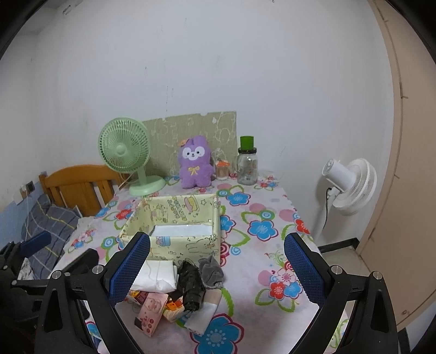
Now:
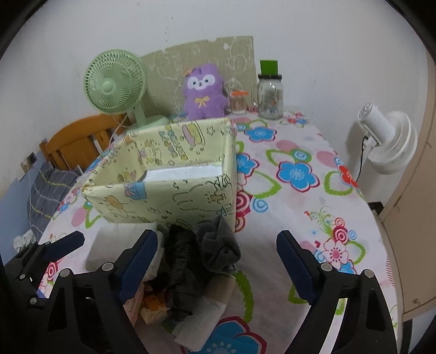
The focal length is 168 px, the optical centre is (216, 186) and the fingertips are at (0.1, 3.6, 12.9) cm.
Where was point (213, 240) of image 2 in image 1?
[208, 267]
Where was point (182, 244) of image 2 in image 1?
[191, 270]
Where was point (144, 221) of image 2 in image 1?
[164, 259]
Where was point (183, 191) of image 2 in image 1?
[192, 242]
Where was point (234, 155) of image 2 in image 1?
[219, 220]
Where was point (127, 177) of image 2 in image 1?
[144, 230]
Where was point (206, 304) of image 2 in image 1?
[205, 305]
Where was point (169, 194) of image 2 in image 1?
[184, 244]
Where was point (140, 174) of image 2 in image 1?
[151, 228]
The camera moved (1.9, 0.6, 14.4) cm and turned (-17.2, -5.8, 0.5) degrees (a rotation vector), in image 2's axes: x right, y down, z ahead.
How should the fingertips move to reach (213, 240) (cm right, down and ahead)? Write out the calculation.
In image 1: (208, 267)
Lens distortion: too large to triangulate
Depth by eye: about 14.2 cm
Right of the camera = (x - centre x) * depth / focal length = (213 - 216) * 14.2 / 168 = -0.3 cm
Down from the camera = (y - centre y) * depth / focal length = (240 - 186) * 14.2 / 168 = 4.6 cm
Offset = (right, down, depth) - fingertips = (-0.3, 4.6, 14.2) - (0.1, 3.6, 12.9) = (-0.4, 1.0, 1.3) cm
Would closing now pinch that exact spot? maybe
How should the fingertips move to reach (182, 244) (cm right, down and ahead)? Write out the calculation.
In image 1: (191, 270)
Lens distortion: too large to triangulate
Depth by eye: about 15.6 cm
Right of the camera: about -3.4 cm
Down from the camera: about 5.7 cm
Offset = (right, down, depth) - fingertips = (-3.4, 5.7, 15.6) - (0.1, 3.6, 12.9) = (-3.5, 2.1, 2.7) cm
Would closing now pinch that exact spot? no
